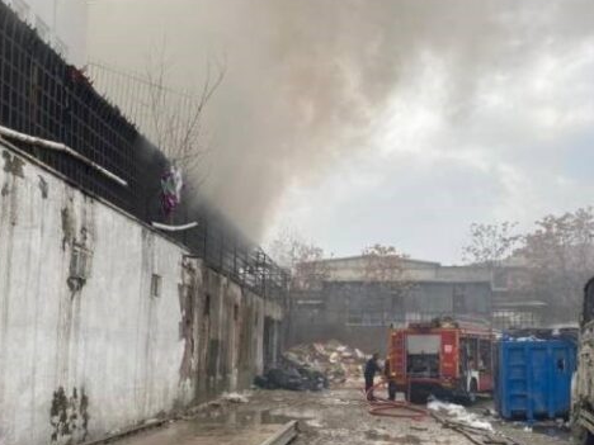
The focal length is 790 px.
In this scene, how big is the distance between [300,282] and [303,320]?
8623mm

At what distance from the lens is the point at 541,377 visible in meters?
16.2

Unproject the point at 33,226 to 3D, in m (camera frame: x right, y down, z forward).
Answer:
(-2.74, 0.04, 8.32)

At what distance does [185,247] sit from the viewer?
1544 centimetres

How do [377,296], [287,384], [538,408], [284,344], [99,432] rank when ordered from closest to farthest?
1. [99,432]
2. [538,408]
3. [287,384]
4. [284,344]
5. [377,296]

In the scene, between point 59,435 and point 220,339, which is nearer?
point 59,435

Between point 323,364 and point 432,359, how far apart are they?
12881mm

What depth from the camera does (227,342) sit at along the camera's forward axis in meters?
19.5

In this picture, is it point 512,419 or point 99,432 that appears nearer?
point 99,432

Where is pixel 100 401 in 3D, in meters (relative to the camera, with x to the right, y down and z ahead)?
(-2.60, 2.38, 10.54)

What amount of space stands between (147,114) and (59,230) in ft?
33.0

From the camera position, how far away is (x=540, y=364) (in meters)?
16.2

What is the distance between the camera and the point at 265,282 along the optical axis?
2888cm

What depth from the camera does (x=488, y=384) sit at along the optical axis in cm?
2151

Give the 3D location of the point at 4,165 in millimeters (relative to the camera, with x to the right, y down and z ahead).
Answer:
(-2786, -544, 7628)

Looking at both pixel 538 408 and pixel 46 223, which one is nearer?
pixel 46 223

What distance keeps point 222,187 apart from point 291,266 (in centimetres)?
2897

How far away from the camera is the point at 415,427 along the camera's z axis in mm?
14611

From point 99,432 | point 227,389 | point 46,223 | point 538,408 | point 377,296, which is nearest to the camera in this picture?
point 46,223

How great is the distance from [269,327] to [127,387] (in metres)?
17.0

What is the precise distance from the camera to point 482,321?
40.1 metres

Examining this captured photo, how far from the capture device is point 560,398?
16136 mm

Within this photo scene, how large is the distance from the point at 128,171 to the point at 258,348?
12.8 meters
